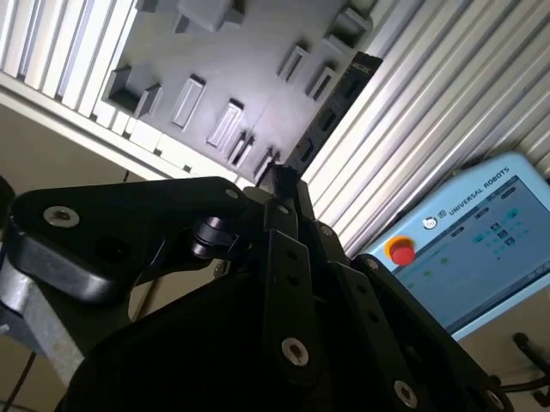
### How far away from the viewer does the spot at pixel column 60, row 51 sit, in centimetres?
Roughly 35.4 cm from the viewpoint.

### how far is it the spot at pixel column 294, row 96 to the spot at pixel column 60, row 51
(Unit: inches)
It's about 9.9 in.

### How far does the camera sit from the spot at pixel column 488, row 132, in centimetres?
That's 39.4 cm.

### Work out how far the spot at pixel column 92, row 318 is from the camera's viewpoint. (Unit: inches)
It's roughly 2.6 in from the lens.

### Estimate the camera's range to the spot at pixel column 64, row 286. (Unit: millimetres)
65 mm.

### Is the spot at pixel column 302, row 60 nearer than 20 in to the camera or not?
Yes

